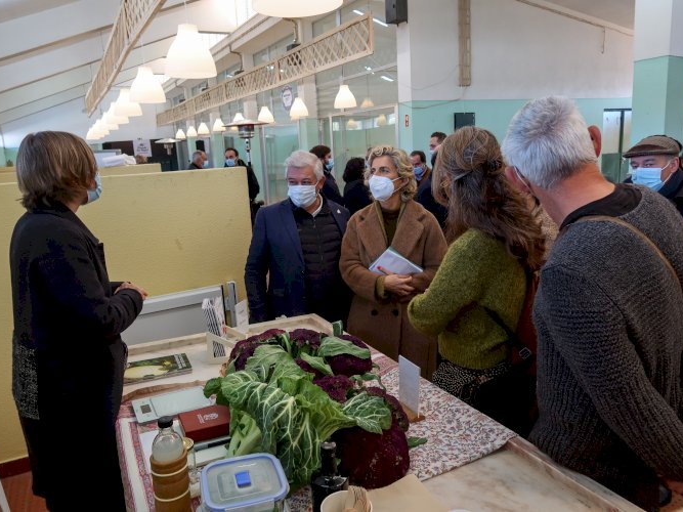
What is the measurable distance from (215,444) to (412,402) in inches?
21.2

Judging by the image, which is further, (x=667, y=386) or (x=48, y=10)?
(x=48, y=10)

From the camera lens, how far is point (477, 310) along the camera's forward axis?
168cm

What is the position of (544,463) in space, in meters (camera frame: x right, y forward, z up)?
(0.46, 1.22, -0.48)

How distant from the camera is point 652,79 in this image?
14.6 ft

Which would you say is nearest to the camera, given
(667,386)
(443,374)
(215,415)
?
(667,386)

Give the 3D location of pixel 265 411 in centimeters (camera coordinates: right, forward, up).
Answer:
(-16, 113, -33)

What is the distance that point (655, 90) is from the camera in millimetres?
4430

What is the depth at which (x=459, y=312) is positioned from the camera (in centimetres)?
170

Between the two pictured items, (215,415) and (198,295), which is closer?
(215,415)

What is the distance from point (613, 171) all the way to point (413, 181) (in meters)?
7.07

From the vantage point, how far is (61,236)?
5.04 feet

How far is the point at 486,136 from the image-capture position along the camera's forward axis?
5.39ft

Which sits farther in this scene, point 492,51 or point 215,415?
point 492,51

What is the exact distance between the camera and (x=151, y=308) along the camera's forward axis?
254cm

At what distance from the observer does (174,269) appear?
3067mm

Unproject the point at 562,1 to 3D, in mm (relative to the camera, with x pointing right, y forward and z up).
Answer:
(3098, 7435, 3564)

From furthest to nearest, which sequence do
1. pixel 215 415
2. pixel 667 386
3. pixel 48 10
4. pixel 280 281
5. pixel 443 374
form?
pixel 48 10, pixel 280 281, pixel 443 374, pixel 215 415, pixel 667 386

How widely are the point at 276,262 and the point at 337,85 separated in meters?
7.73

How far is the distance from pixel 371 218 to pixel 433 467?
1.46m

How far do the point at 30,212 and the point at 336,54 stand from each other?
5665 mm

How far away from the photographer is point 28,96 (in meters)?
14.1

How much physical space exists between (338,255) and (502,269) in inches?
45.9
